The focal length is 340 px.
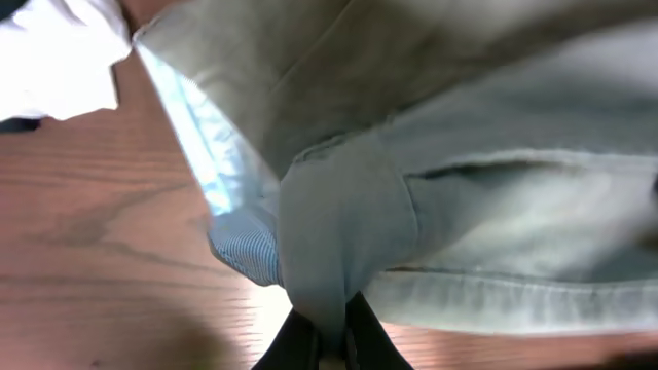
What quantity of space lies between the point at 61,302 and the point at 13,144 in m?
0.125

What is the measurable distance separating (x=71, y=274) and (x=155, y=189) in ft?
0.312

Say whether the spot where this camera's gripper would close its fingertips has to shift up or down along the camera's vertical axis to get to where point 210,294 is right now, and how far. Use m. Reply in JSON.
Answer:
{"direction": "down", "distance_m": 0.056}

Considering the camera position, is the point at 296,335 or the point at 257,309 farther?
the point at 257,309

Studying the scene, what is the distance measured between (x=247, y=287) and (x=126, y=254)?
0.098 metres

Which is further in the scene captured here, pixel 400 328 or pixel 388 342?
pixel 400 328

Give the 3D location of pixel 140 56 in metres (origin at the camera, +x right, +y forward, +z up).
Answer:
(-0.140, 0.242, 0.095)

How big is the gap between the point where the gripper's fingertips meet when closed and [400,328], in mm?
235

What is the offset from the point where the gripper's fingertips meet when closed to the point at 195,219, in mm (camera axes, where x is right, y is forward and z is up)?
(-107, 169, 7)

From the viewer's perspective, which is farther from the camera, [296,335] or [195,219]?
[195,219]

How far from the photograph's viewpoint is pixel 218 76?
0.818 feet

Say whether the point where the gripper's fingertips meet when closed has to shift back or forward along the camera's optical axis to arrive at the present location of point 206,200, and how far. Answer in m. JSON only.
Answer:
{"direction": "forward", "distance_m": 0.168}

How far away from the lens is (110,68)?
0.766 feet

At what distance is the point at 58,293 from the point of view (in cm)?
25.9

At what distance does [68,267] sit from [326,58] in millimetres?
258

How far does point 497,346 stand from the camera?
1.026 ft

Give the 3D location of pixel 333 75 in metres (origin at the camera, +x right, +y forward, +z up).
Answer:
(0.002, 0.258, 0.085)

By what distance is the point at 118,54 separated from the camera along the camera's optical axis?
0.221 metres

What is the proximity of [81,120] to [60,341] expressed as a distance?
6.98 inches

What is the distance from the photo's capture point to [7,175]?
0.243m

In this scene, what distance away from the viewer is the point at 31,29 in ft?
0.630

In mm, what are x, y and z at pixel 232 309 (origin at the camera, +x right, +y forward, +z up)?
(-82, 278, -104)

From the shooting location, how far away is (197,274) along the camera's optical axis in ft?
0.888

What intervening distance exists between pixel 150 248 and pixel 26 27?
0.531ft

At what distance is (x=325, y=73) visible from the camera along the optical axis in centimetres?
25.7
